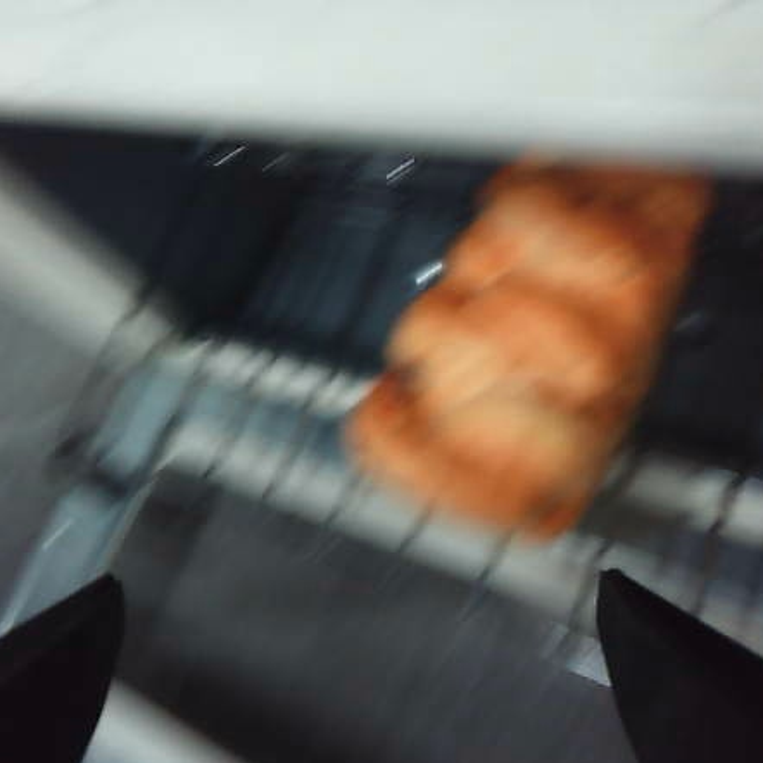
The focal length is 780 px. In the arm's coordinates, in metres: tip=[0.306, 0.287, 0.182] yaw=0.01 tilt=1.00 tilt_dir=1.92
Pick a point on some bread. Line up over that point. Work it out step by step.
Bread: pixel (535, 346)
Where the gripper would land: (580, 739)
Offset right in the image ≈ 0.028 m (as if seen from straight overhead; perspective puts the point's pixel left of the landing spot)
Offset up in the image ≈ 0.058 m
Image right, in the arm's axes = (cos(yaw), sin(yaw)) = (cos(0.01), sin(0.01)) = (1.000, 0.010)
Image up, in the arm's axes = (-sin(yaw), cos(yaw)) = (-0.010, 1.000)
Move = offset right × image right + offset up × image up = 0.028 × (1.000, 0.010) + 0.058 × (-0.010, 1.000) = (0.027, 0.058) m
New position = tip + move = (0.306, 0.287) + (0.027, 0.058) = (0.333, 0.345) m
Distance to move = √(0.027² + 0.058²) = 0.064 m
Lined up to begin with (within 0.02 m)? 0.064 ≥ 0.02, so no
